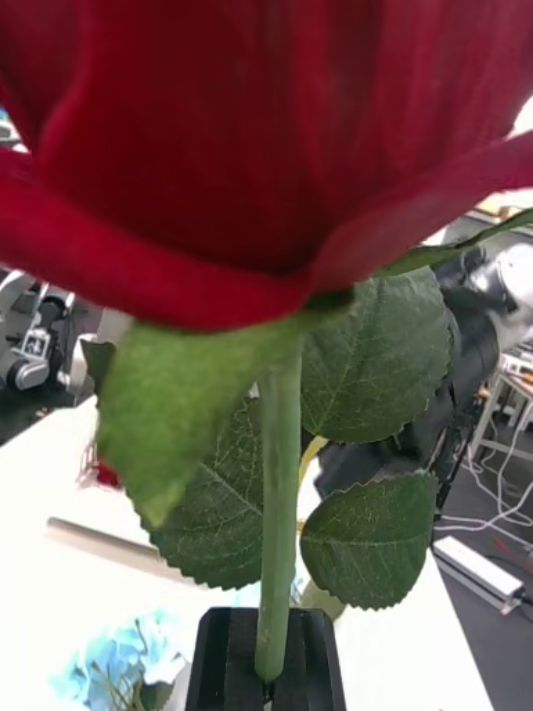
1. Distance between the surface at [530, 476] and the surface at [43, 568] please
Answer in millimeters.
3999
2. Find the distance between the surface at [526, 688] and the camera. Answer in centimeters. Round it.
182
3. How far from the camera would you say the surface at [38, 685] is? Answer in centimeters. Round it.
48
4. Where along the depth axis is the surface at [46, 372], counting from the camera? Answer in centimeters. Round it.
240
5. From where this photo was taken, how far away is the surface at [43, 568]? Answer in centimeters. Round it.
62
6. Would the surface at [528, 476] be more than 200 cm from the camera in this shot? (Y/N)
Y.
